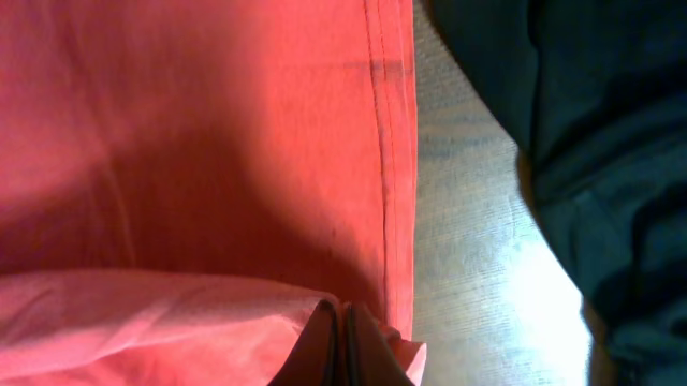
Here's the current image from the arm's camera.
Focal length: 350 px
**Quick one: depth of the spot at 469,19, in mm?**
144

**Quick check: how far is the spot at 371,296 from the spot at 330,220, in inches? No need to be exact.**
2

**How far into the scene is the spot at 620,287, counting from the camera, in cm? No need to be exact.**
16

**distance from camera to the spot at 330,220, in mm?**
177

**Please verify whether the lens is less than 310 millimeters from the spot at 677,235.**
yes

